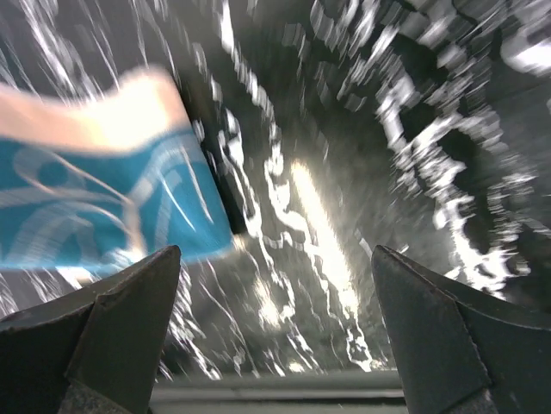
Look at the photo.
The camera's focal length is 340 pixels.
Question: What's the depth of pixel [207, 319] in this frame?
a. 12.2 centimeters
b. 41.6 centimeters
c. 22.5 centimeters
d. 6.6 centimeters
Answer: b.

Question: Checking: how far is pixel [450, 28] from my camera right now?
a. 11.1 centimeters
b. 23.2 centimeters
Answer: b.

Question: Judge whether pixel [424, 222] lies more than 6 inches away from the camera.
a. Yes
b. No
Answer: a.

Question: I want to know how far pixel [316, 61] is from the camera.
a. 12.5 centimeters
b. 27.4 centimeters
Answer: b.

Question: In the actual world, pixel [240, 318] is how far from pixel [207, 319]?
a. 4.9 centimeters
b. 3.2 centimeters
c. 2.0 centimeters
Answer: a.

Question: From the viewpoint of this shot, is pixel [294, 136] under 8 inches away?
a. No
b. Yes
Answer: a.

